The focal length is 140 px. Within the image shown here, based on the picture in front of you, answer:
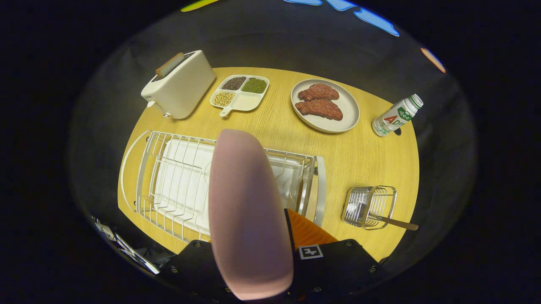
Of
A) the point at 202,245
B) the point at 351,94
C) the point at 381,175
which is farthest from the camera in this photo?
the point at 351,94

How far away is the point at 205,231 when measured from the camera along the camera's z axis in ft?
0.804

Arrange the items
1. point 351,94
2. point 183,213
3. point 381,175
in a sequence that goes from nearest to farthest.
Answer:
point 183,213, point 381,175, point 351,94

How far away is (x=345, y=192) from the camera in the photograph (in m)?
0.280

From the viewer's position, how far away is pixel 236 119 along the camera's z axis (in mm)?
334

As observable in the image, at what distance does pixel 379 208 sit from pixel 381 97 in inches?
19.45

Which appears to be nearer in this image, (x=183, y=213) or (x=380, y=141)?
(x=183, y=213)

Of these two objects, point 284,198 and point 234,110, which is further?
point 234,110

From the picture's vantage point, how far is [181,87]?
0.243 m

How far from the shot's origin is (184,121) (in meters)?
0.334

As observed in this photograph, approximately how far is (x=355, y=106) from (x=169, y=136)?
21.42 inches

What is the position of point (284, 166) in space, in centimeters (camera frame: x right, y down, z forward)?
(2.2, 2.2, 29.1)

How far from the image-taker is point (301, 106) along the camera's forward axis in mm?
324

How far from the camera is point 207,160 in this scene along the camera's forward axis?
0.964ft

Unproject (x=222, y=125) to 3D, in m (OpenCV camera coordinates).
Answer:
(-0.134, -0.095, 0.328)

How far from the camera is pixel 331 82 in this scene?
1.128ft

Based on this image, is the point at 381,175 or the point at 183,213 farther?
the point at 381,175

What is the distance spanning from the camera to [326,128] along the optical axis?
1.050 ft

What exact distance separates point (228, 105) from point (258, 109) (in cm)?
8.2

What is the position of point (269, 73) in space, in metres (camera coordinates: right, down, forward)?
(-0.016, -0.333, 0.393)

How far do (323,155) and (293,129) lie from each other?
10.2 centimetres

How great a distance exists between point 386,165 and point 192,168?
0.510m

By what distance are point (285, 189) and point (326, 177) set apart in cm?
9.9
